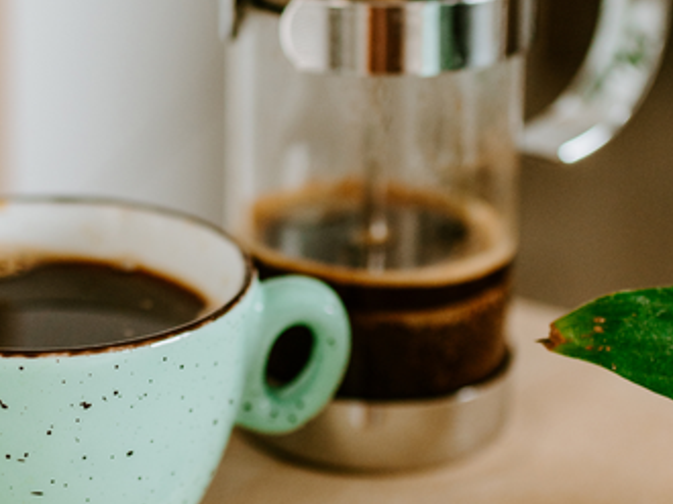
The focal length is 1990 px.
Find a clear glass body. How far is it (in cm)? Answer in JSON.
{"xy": [382, 205], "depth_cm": 52.2}
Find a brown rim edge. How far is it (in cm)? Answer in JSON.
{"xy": [23, 351], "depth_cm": 40.5}
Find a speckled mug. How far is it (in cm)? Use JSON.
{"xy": [62, 415], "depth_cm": 40.9}
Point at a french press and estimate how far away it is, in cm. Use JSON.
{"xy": [408, 88], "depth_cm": 50.7}
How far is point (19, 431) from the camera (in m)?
0.409
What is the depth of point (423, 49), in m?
0.465
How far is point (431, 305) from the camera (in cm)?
49.1
